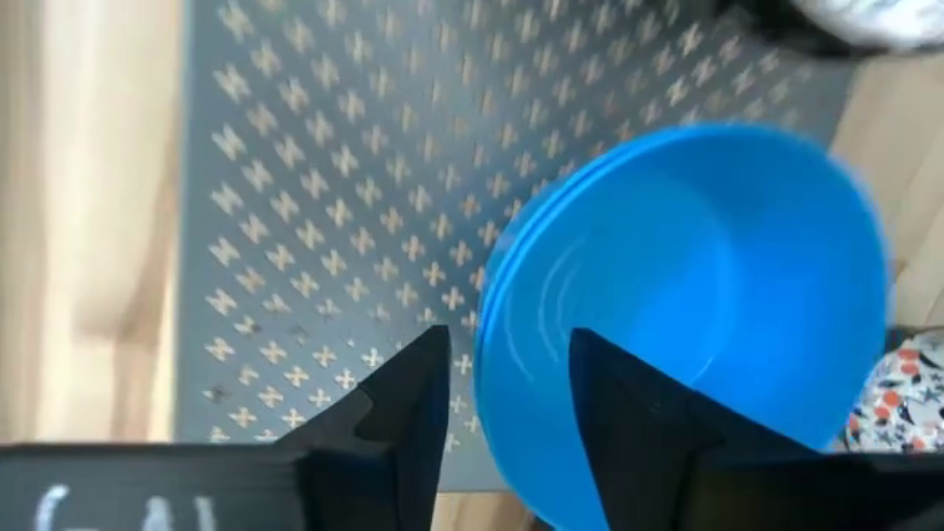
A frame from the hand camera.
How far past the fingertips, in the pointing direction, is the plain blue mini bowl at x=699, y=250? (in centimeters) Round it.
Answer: 5
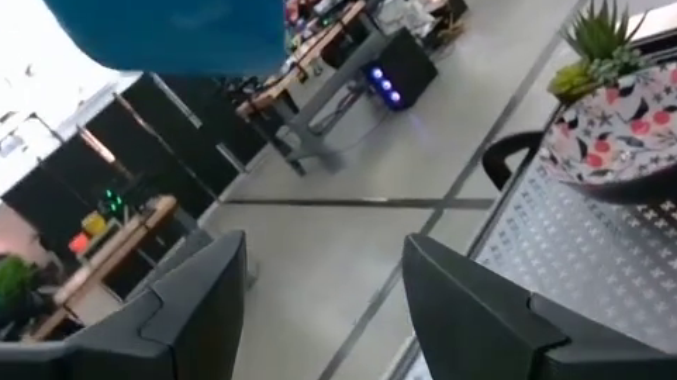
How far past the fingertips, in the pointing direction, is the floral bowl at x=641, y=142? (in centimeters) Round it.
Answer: 22
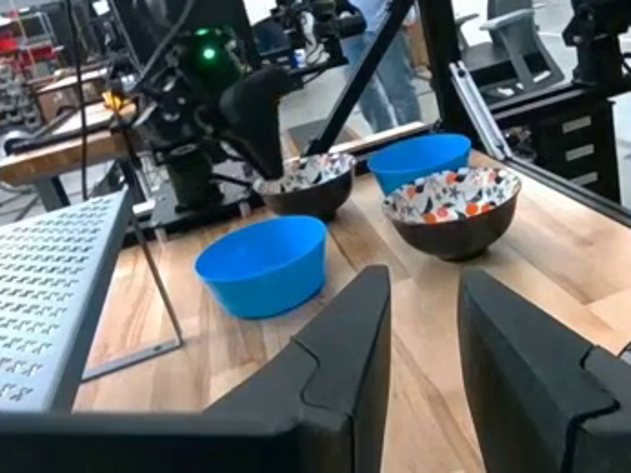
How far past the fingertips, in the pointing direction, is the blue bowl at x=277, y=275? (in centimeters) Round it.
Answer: 36
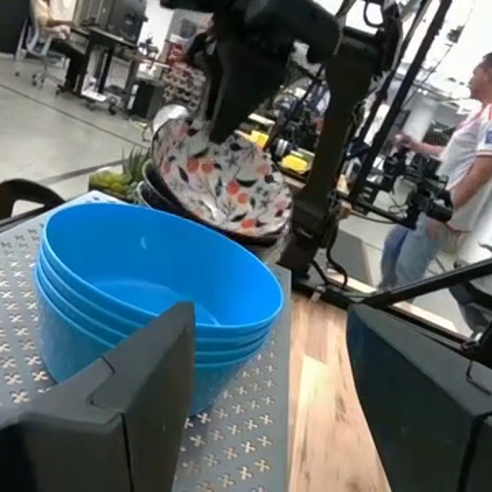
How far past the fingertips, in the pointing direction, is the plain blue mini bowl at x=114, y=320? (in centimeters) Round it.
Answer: 5
